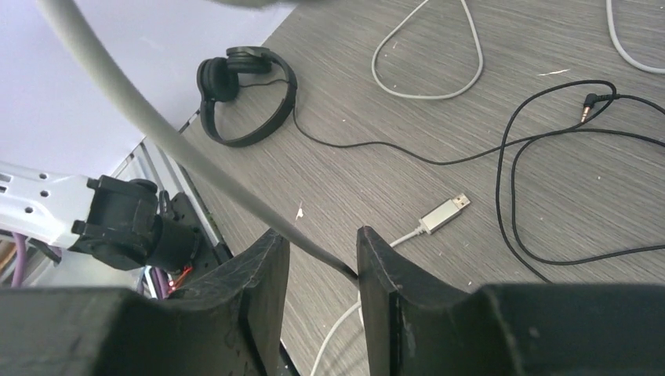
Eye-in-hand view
Camera-to-point (x=479, y=208) range?
A. 0.136 m
B. 0.202 m
C. 0.302 m
D. 0.091 m
C
closer one? point (x=299, y=292) / point (x=528, y=223)
A. point (x=528, y=223)
B. point (x=299, y=292)
A
I'd like the distance from the camera to point (x=35, y=19).
A. 0.310 m
B. 0.471 m
C. 0.715 m
B
How much farther away does point (x=32, y=97) sit than point (x=451, y=272)?
A. 0.228 m
B. 0.338 m
C. 0.154 m
D. 0.499 m
A
Estimate how far from the lens point (x=198, y=265) is.
A. 0.727 m
B. 1.231 m
C. 0.429 m
D. 0.254 m
C
